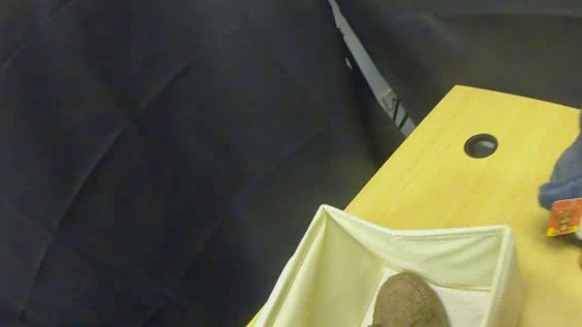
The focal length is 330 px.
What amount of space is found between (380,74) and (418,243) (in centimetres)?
68.8

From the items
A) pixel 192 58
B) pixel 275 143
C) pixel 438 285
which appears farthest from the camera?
pixel 275 143

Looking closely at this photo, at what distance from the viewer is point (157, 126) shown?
2.203ft

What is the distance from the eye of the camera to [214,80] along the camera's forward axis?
690 millimetres

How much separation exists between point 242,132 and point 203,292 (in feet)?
1.56

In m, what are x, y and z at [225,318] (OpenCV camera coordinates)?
(-0.223, 0.485, 0.859)

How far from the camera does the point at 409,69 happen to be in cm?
72.9

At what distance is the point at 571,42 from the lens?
35.2 cm

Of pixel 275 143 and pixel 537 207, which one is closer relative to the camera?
pixel 537 207

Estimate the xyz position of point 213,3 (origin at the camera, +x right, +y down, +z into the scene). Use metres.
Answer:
(-0.200, -0.387, 0.623)

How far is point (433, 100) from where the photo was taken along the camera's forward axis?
74.9cm

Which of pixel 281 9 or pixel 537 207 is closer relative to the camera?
pixel 537 207

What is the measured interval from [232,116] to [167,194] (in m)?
0.24

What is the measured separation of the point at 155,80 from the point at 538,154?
2.357ft

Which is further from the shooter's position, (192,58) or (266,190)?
(266,190)

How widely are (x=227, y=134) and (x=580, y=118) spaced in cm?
66.0

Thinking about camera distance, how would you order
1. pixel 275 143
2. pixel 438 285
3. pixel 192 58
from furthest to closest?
pixel 275 143 → pixel 192 58 → pixel 438 285

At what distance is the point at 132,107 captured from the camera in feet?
2.10

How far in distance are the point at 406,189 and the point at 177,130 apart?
0.49 meters

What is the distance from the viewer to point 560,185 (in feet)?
0.73

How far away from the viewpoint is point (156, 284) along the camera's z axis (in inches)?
29.43

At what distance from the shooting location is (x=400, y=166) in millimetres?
529

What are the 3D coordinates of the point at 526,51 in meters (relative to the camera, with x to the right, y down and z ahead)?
(0.375, -0.243, 0.440)
